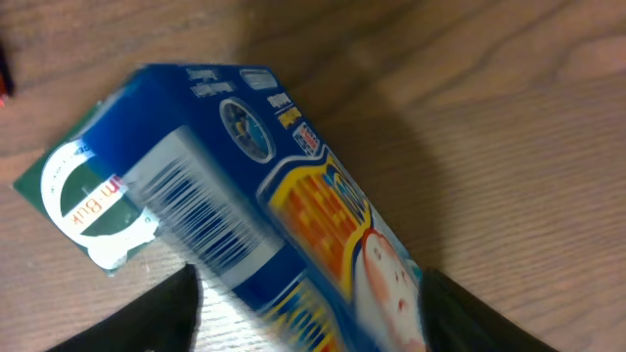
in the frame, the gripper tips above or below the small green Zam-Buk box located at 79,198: Below.
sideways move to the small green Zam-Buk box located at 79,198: Left by 10.9 cm.
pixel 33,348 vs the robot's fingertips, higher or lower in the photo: Lower.
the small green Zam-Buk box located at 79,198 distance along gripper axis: 5.8 cm.
